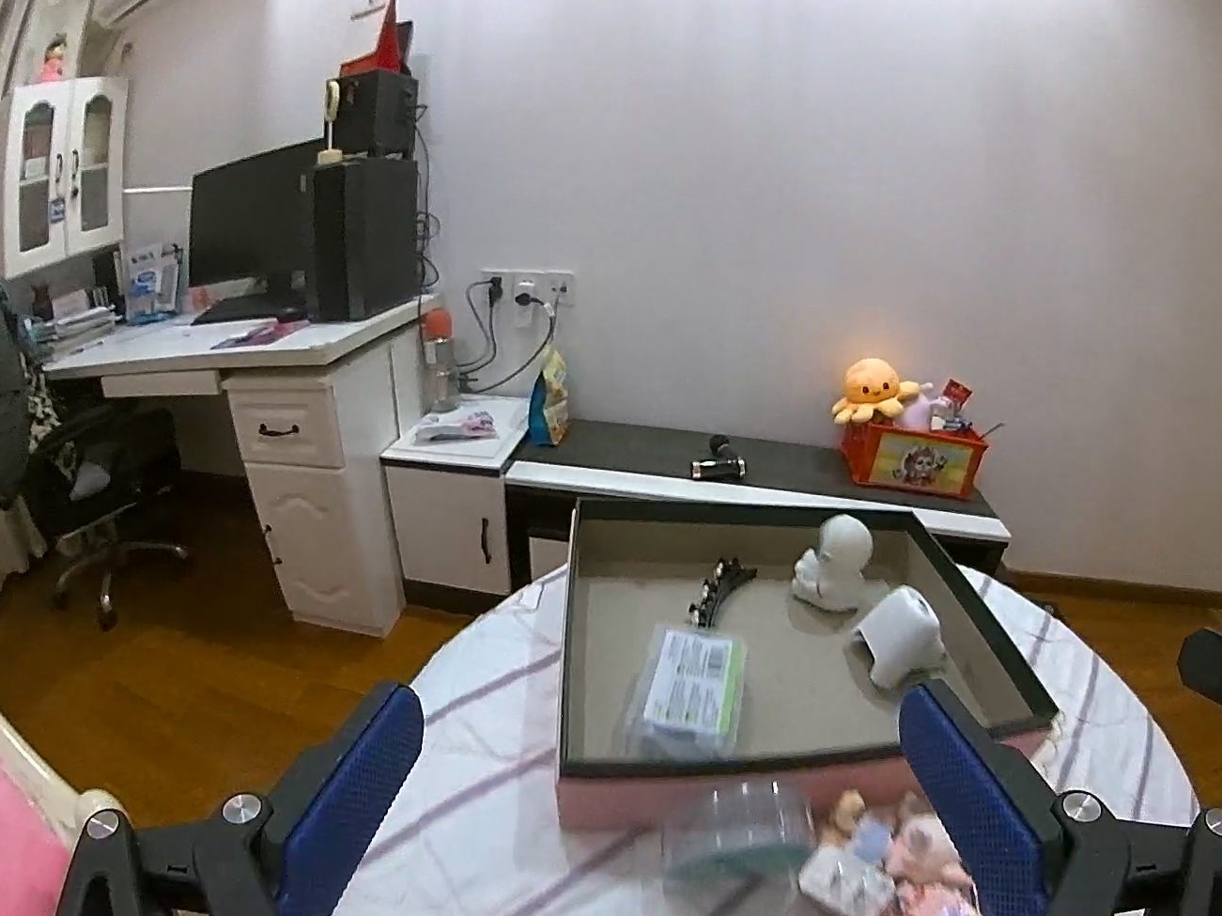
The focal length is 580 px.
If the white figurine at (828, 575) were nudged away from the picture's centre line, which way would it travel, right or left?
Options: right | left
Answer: right
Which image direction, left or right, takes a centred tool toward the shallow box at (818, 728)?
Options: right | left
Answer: right
